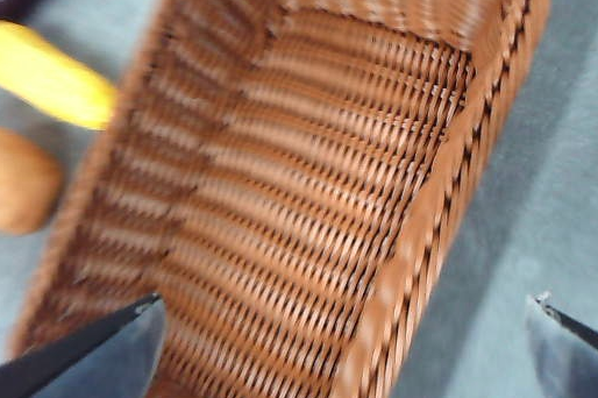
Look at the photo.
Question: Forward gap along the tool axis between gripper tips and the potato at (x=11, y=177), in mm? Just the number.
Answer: 185

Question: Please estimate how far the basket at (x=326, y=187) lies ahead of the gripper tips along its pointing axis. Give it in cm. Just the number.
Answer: 15.3

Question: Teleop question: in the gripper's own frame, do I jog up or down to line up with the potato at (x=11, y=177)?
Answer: down

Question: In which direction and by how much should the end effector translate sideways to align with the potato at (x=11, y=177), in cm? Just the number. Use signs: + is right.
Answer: -20.6

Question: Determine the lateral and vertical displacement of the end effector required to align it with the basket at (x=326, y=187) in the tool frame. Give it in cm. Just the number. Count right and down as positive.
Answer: (-1.6, 2.0)

